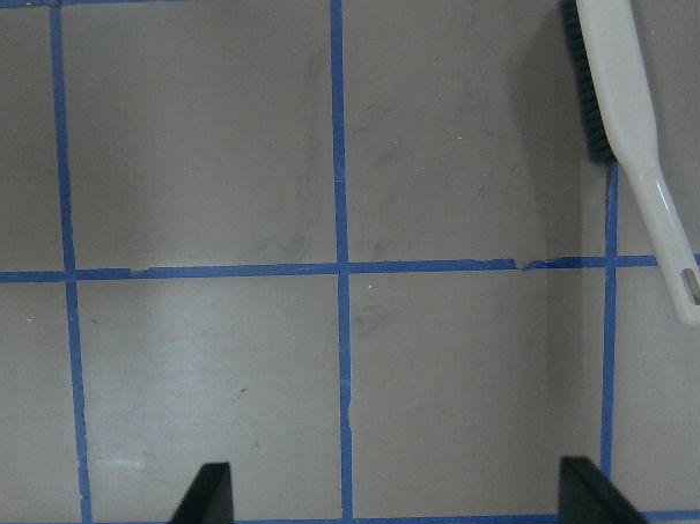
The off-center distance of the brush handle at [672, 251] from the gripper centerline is 23 cm right.
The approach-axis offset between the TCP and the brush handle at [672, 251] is 24 cm.
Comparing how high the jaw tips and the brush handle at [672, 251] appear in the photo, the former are lower.
